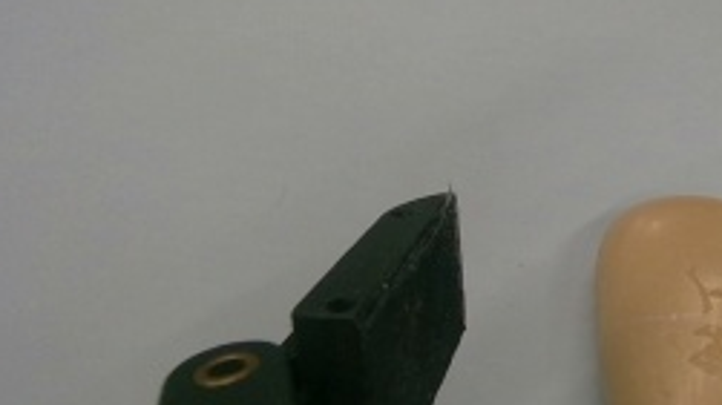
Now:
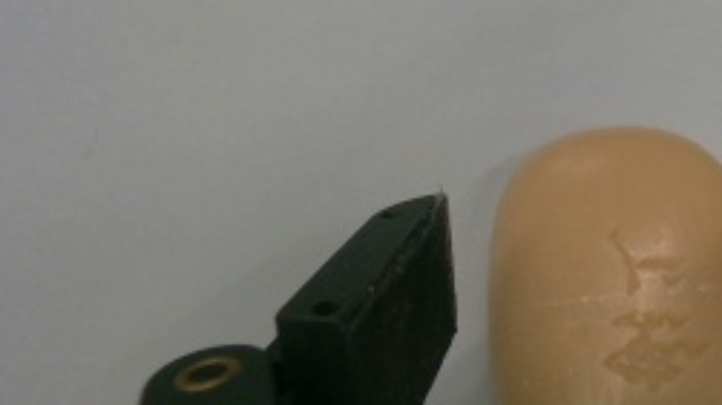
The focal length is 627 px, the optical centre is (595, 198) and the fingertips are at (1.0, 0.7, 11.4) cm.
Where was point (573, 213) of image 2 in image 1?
[660, 256]
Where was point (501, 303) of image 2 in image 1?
[609, 318]
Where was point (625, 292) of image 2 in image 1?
[702, 312]
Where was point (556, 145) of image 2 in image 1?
[638, 206]
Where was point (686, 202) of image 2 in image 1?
out of view
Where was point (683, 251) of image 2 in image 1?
out of view
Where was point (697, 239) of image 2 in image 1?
out of view
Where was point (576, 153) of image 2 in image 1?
[655, 212]
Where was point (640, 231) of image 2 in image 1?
[709, 269]
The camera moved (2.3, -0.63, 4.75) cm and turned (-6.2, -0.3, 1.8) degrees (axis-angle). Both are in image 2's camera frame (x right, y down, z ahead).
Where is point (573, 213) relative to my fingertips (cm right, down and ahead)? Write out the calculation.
In image 1: (660, 256)
Lens distortion: small
Without the rotation = (660, 256) rotated by (6.2, 0.3, -1.8) degrees = (664, 186)
Disparity in x = 664 - 573 = 91 px
Pixels from centre = 664 - 595 = 69 px
Depth = (focal length × move right - pixels from centre × move ahead) / disparity = (627 × 2.3 - 69 × 4.75) / 91 = (1442.1 - 327.75) / 91 = 1114.35 / 91 = 12.2 cm
Right of the camera = (x - centre x) × depth / focal length = (573 - 595) × 12.2 / 627 = -0.4 cm
Down from the camera = (y - centre y) × depth / focal length = (213 - 198) × 12.2 / 627 = 0.3 cm
From the fingertips = (right, down, depth) - fingertips = (-0.4, 0.3, 12.2) - (1.0, 0.7, 11.4) = (-1.4, -0.4, 0.8) cm
Between the fingers? maybe
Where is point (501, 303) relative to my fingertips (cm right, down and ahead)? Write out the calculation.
In image 1: (609, 318)
Lens distortion: small
Without the rotation = (609, 318) rotated by (6.2, 0.3, -1.8) degrees = (615, 248)
Disparity in x = 615 - 501 = 114 px
Pixels from centre = 615 - 595 = 20 px
Depth = (focal length × move right - pixels from centre × move ahead) / disparity = (627 × 2.3 - 20 × 4.75) / 114 = (1442.1 - 95) / 114 = 1347.1 / 114 = 11.8 cm
Right of the camera = (x - centre x) × depth / focal length = (501 - 595) × 11.8 / 627 = -1.8 cm
Down from the camera = (y - centre y) × depth / focal length = (303 - 198) × 11.8 / 627 = 2.0 cm
From the fingertips = (right, down, depth) - fingertips = (-1.8, 2.0, 11.8) - (1.0, 0.7, 11.4) = (-2.8, 1.3, 0.4) cm
Between the fingers? maybe
